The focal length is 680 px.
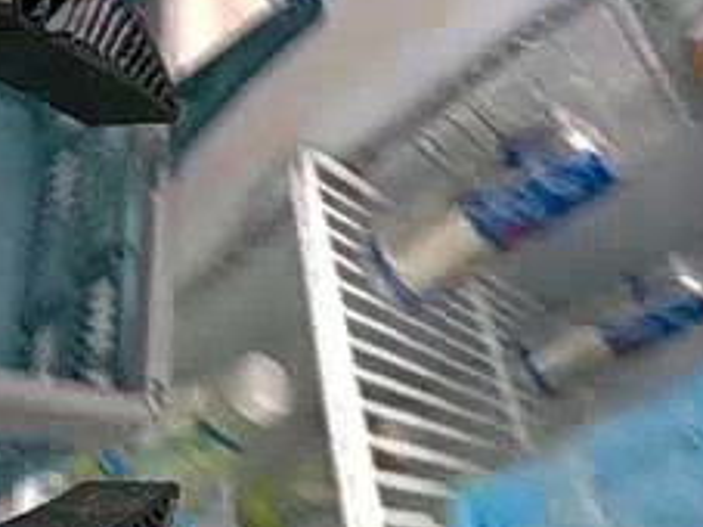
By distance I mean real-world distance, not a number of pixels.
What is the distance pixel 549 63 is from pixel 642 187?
0.153 m

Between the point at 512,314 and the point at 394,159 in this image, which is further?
the point at 512,314

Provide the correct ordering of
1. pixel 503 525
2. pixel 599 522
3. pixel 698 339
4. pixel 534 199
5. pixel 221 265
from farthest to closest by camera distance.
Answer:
pixel 698 339 > pixel 221 265 > pixel 534 199 > pixel 503 525 > pixel 599 522

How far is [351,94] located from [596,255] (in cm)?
26.8

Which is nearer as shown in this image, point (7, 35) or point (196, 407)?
point (7, 35)

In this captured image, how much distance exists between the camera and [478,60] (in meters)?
0.365

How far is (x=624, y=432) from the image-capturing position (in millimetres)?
251

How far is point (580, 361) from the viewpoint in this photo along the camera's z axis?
1.410 ft

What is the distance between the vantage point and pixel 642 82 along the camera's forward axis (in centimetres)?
39.1

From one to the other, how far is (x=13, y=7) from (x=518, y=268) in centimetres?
44.7

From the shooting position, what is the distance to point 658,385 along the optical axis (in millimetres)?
526

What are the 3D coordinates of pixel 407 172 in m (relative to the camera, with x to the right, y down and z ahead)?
(0.036, -0.057, 0.423)

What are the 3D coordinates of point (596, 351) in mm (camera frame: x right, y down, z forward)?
(160, 58, 424)

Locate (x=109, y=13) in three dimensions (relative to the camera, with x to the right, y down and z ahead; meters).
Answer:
(-0.054, -0.056, 0.160)

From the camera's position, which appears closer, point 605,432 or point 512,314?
point 605,432

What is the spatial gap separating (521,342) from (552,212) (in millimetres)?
161

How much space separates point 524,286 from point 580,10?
25.0 centimetres

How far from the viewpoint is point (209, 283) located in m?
0.478

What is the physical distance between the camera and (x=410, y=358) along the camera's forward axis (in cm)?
36.9

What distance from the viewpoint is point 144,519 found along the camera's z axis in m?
0.159

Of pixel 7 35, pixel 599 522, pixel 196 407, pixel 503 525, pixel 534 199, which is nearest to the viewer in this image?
pixel 7 35

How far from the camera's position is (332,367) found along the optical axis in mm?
300

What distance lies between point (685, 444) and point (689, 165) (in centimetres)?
29.2
